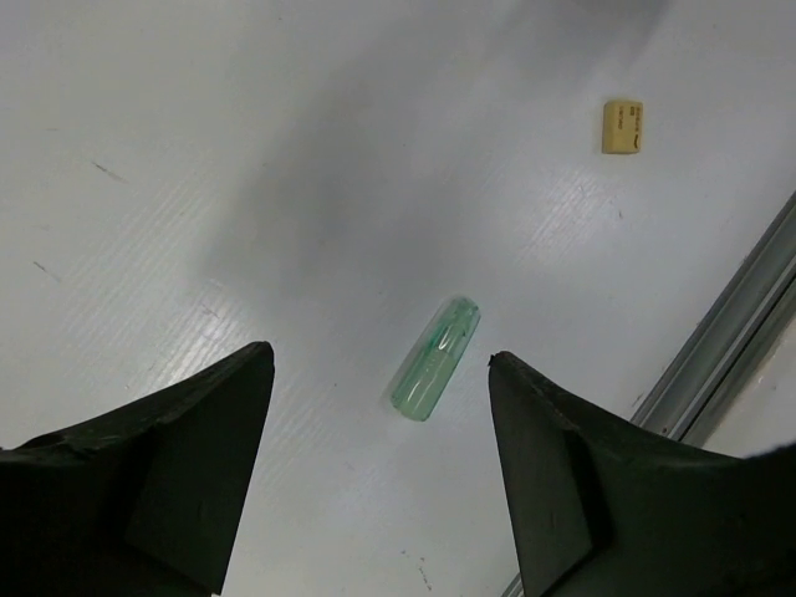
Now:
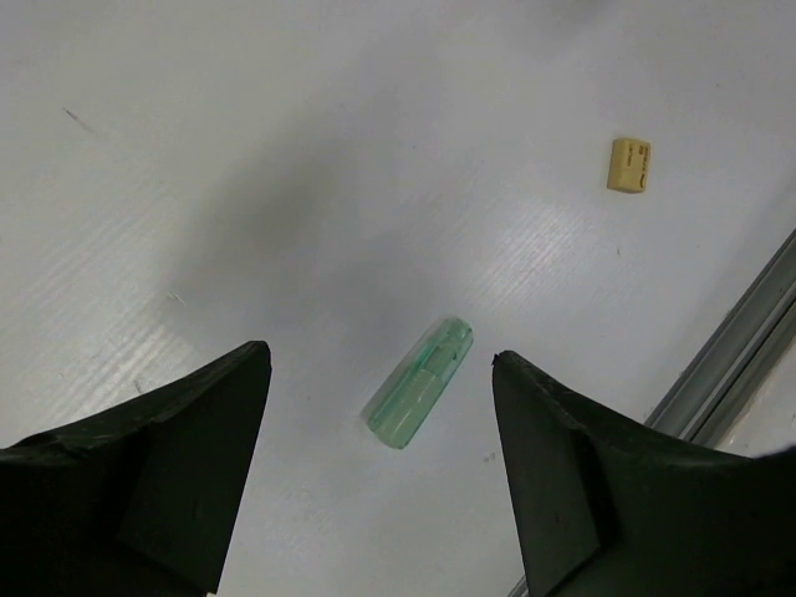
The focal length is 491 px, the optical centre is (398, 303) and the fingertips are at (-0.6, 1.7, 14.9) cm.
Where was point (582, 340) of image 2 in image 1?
[589, 305]
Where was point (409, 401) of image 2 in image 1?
[426, 379]
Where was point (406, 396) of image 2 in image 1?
[422, 375]
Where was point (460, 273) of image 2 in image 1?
[462, 255]
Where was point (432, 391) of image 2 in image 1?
[446, 367]
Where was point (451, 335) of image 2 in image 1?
[458, 315]
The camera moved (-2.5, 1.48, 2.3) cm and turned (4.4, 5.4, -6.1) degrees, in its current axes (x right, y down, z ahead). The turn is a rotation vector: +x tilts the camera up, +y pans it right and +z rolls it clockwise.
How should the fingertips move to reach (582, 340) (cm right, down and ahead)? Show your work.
Same point in image 1: (589, 305)
Lens distortion: small
Without the rotation = (589, 305) rotated by (-4.4, -5.4, 6.1) degrees = (535, 359)
Shift in x = 535 - 582 = -47 px
Pixels from centre = 535 - 398 = 137 px
Depth = (focal length * move right - pixels from centre * move ahead) / shift = (491 * (-2.5) - 137 * 2.3) / (-47) = (-1227.5 - 315.1) / (-47) = -1542.6 / (-47) = 32.8 cm
Right of the camera = (x - centre x) * depth / focal length = (582 - 398) * 32.8 / 491 = 12.3 cm
Down from the camera = (y - centre y) * depth / focal length = (340 - 303) * 32.8 / 491 = 2.5 cm
From the fingertips = (right, down, depth) - fingertips = (12.3, 2.5, 32.8) - (-0.6, 1.7, 14.9) = (12.9, 0.8, 17.9) cm
Between the fingers? no
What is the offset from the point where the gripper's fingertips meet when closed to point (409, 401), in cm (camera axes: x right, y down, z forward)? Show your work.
Same point in image 1: (426, 379)
Lens distortion: small
Without the rotation = (426, 379) rotated by (-4.4, -5.4, 6.1) degrees = (369, 418)
Shift in x = 369 - 409 = -40 px
Pixels from centre = 369 - 398 = -29 px
Depth = (focal length * move right - pixels from centre * move ahead) / shift = (491 * (-2.5) - (-29) * 2.3) / (-40) = (-1227.5 - (-66.7)) / (-40) = -1160.8 / (-40) = 29.0 cm
Right of the camera = (x - centre x) * depth / focal length = (409 - 398) * 29.0 / 491 = 0.6 cm
Down from the camera = (y - centre y) * depth / focal length = (401 - 303) * 29.0 / 491 = 5.8 cm
From the fingertips = (right, down, depth) - fingertips = (0.6, 5.8, 29.0) - (-0.6, 1.7, 14.9) = (1.2, 4.1, 14.1) cm
Between the fingers? no
